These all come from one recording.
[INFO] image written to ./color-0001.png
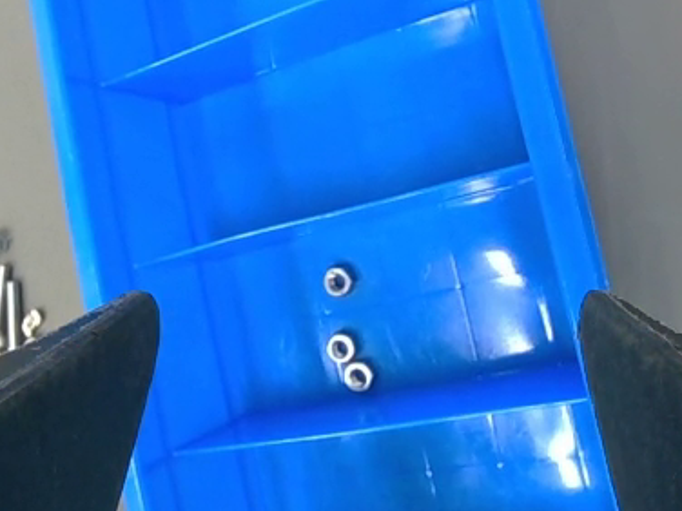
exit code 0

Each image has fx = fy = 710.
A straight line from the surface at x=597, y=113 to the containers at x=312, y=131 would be 5.1 inches long.
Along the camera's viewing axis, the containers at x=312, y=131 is 13.3 inches out.
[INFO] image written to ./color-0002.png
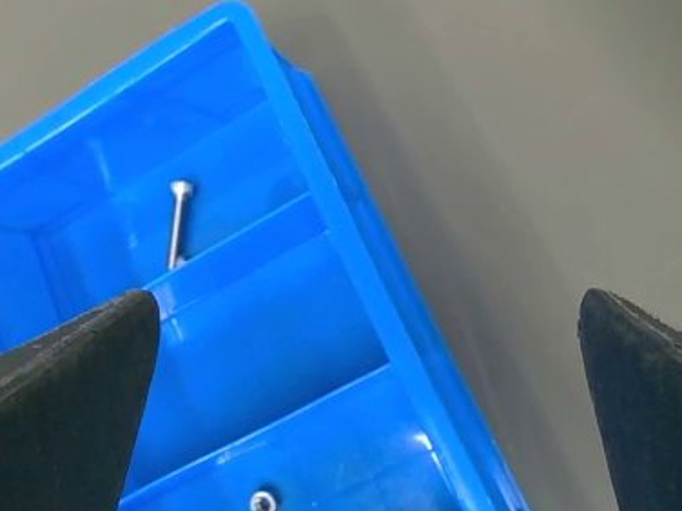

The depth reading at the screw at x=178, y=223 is 15.5 inches.
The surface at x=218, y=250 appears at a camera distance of 13.1 inches.
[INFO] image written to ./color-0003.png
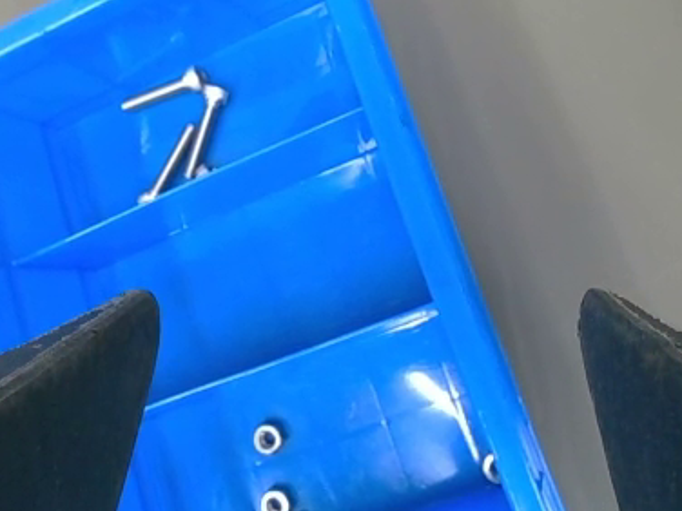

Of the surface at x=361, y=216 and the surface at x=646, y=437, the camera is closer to the surface at x=646, y=437.
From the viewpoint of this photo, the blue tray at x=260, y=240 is 13.8 inches away.
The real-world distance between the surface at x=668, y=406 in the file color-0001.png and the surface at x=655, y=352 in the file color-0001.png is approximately 0.3 inches.
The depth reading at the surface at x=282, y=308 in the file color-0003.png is 13.6 inches.
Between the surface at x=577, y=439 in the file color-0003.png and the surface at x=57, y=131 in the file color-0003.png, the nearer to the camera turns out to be the surface at x=577, y=439 in the file color-0003.png.
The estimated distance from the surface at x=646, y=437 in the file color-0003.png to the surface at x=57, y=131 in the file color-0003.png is 13.8 inches.
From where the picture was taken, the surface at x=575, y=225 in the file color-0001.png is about 8.5 inches away.
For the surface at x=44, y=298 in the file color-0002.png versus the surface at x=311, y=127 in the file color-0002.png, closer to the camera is the surface at x=311, y=127 in the file color-0002.png.
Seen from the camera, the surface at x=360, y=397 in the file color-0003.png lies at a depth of 13.0 inches.
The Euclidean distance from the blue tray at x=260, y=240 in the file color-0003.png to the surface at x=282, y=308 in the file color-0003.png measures 1.4 inches.
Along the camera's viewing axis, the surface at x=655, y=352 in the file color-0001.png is 4.2 inches out.
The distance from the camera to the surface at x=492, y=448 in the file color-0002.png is 12.7 inches.
